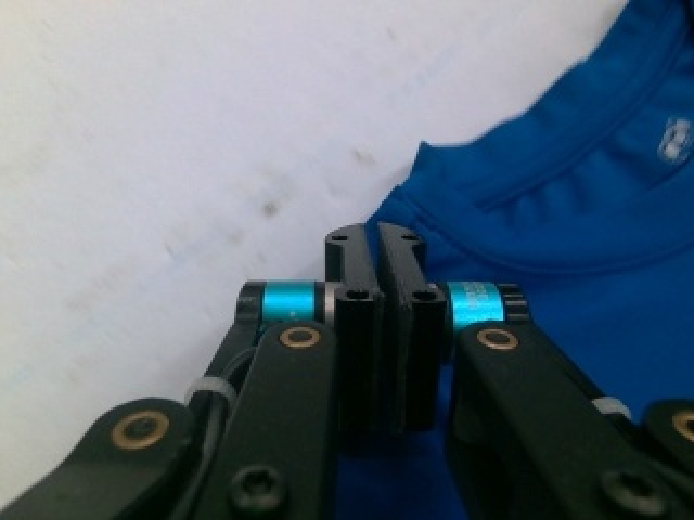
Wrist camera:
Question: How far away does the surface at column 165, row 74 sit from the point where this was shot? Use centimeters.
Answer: 15.4 cm

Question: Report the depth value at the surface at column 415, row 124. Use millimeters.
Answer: 146 mm

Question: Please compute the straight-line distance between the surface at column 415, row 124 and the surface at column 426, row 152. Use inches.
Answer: 0.5 in

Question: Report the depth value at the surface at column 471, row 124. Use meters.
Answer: 0.147 m

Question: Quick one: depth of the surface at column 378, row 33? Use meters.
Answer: 0.165 m

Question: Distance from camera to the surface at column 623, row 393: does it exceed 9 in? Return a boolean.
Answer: false

